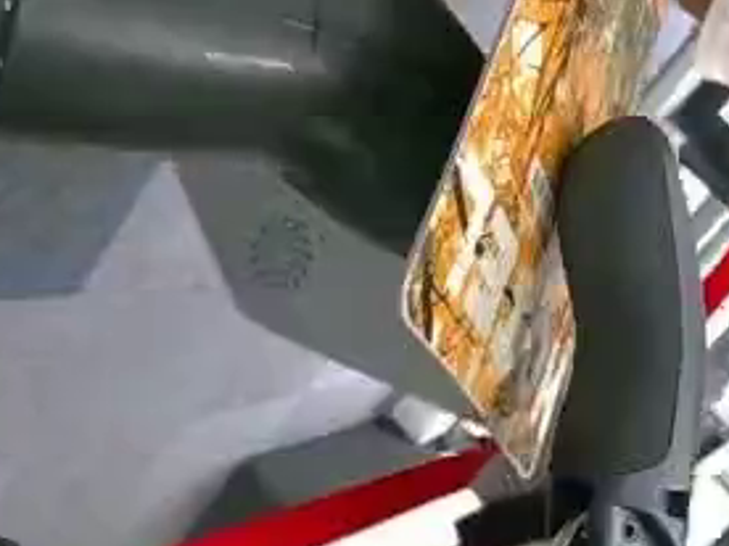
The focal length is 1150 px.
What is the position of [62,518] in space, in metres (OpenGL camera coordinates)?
(-0.650, -0.547, -2.634)

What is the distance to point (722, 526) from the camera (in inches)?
147.58

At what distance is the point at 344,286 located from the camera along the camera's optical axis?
1330 mm

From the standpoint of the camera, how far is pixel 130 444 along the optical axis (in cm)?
260.9

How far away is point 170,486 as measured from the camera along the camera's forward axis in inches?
115.70

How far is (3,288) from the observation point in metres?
1.902

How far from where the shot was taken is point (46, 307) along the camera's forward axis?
201.9 cm

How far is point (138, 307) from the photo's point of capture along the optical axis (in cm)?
221.5

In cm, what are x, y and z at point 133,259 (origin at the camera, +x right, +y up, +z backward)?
(-38.5, 1.7, -208.8)

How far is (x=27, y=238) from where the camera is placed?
73.00 inches

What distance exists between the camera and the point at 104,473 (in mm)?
2613
